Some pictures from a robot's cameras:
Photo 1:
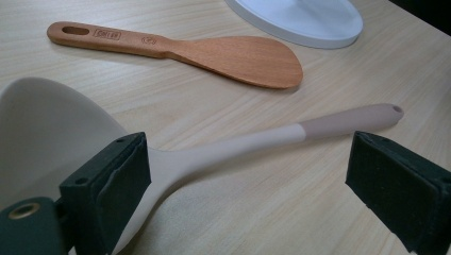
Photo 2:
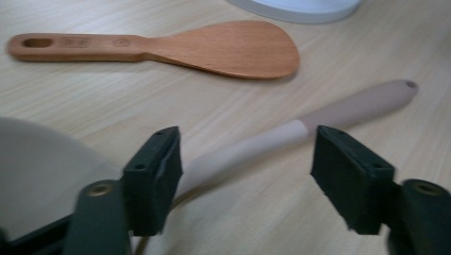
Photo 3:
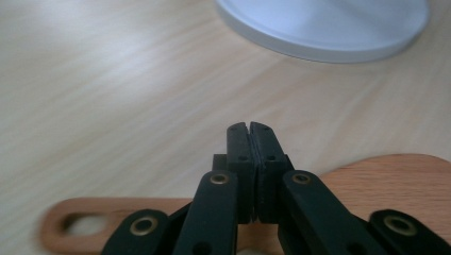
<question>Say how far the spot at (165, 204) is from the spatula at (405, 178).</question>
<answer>103 mm</answer>
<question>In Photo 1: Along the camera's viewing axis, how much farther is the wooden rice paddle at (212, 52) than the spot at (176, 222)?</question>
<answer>86 mm</answer>
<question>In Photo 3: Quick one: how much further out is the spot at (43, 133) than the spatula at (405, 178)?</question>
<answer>42 mm</answer>
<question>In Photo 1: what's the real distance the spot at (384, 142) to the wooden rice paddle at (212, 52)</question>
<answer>167 mm</answer>
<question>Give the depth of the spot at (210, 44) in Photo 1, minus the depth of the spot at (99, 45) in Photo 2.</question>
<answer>48 mm</answer>
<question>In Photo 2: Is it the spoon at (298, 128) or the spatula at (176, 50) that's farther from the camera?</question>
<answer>The spatula</answer>
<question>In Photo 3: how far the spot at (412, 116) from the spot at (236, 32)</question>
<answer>147 mm</answer>
